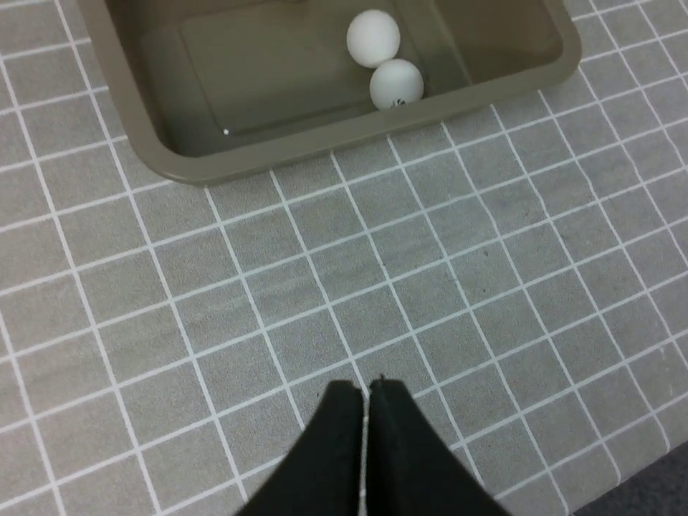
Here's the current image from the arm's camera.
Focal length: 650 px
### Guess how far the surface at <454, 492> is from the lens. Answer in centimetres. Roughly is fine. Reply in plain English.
Along the camera's viewing axis, the surface at <454, 492> is 8cm out.

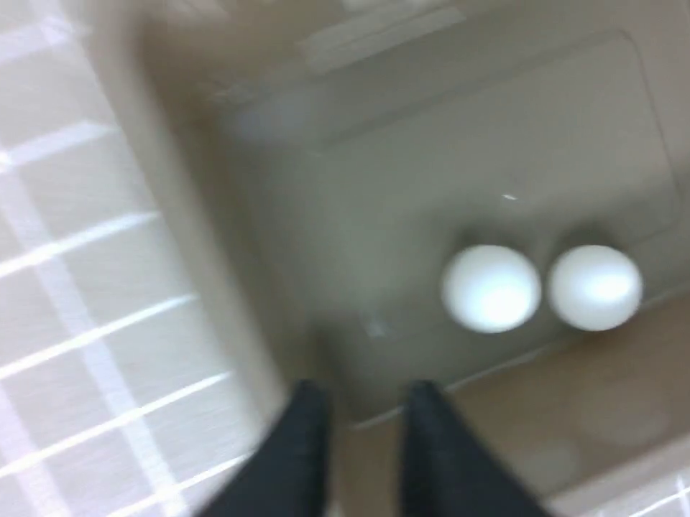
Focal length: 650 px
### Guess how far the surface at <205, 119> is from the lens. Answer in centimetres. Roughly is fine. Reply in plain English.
Along the camera's viewing axis, the surface at <205, 119> is 29cm out.

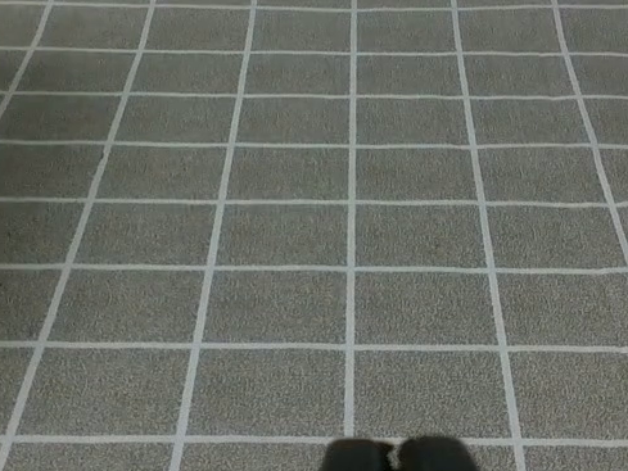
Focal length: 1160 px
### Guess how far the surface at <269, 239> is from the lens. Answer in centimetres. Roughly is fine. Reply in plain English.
Along the camera's viewing axis, the surface at <269, 239> is 41cm out.

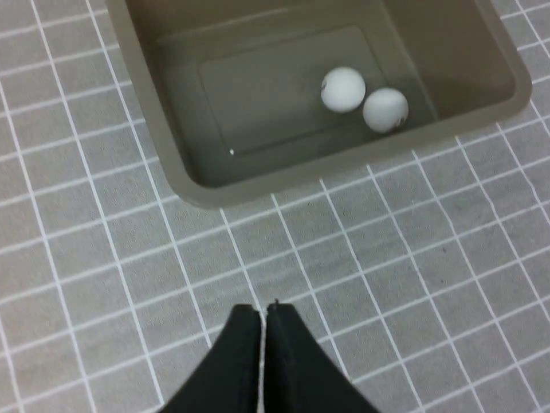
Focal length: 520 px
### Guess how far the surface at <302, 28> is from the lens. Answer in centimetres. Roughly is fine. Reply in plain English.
Along the camera's viewing axis, the surface at <302, 28> is 53cm out.

